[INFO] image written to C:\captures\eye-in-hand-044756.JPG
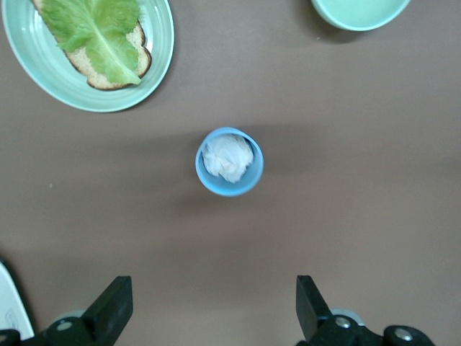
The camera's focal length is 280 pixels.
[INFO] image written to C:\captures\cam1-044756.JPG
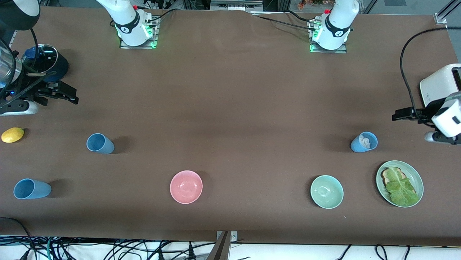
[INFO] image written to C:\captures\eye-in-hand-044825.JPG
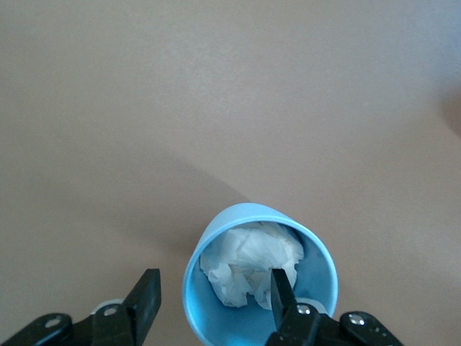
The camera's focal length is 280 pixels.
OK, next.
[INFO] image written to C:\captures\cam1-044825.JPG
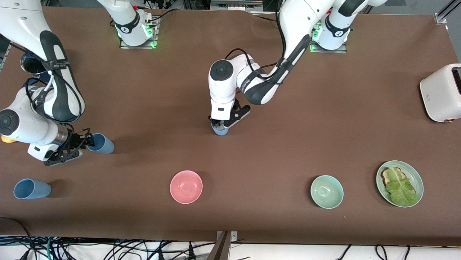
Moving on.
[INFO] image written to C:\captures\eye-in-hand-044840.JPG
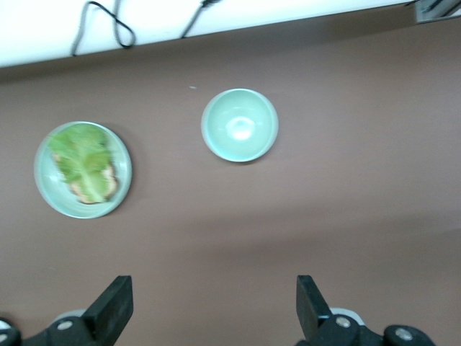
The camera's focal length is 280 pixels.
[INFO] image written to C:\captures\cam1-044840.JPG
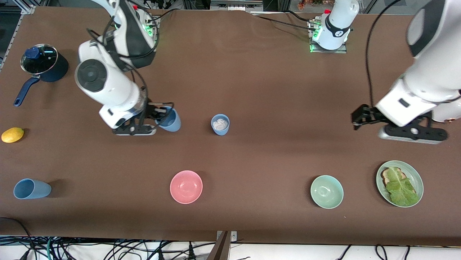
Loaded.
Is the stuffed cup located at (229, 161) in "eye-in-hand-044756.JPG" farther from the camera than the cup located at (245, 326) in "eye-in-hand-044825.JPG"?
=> yes
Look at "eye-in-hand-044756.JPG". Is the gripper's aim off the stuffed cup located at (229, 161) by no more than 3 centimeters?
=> no
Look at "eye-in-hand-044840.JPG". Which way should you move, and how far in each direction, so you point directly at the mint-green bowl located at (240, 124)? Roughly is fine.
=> right: 2 centimeters; up: 13 centimeters
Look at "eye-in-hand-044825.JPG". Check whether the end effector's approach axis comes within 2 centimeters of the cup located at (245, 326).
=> no
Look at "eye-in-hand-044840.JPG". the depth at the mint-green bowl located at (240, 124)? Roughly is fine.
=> roughly 56 centimeters
